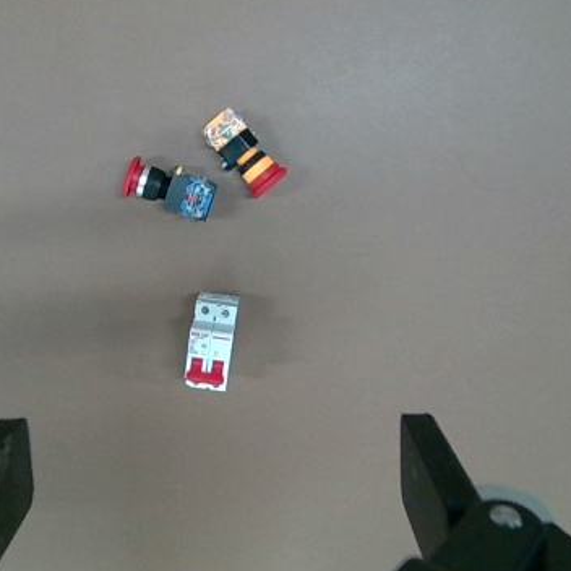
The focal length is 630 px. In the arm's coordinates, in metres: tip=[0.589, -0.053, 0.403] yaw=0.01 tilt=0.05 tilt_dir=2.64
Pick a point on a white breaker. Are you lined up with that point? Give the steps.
White breaker: at (211, 334)
Going straight down, the gripper lands at: (261, 224)
Gap right in the picture: about -0.041 m
Gap up in the picture: about -0.084 m
Picture right, in the arm's axes = (cos(yaw), sin(yaw)) = (cos(0.01), sin(0.01)) = (1.000, 0.010)
Picture up, in the arm's axes = (-sin(yaw), cos(yaw)) = (-0.010, 1.000)
Move = gap right * picture right + gap up * picture up = -0.041 * (1.000, 0.010) + (-0.084) * (-0.010, 1.000) = (-0.040, -0.084) m
Goal = tip + move = (0.589, -0.053) + (-0.040, -0.084) = (0.549, -0.137) m
Length of the move = sqrt((-0.040)^2 + (-0.084)^2) = 0.093 m
Lined up (within 0.02 m)? 0.093 >= 0.02, so no
